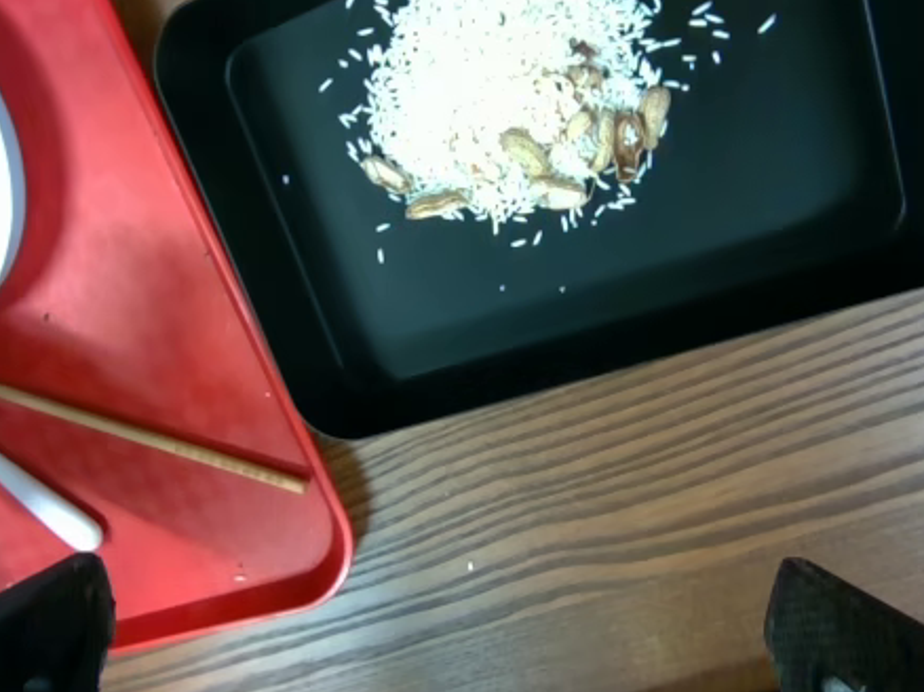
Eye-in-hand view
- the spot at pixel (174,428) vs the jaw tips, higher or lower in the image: higher
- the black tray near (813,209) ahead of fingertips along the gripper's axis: 0.198m
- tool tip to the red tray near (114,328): 0.303m
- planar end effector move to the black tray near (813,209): 0.148m to the right, then 0.005m up
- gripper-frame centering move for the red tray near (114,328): 0.166m to the left, then 0.068m down
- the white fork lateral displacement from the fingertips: 0.218m to the left
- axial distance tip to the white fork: 0.235m
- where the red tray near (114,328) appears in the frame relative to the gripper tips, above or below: above
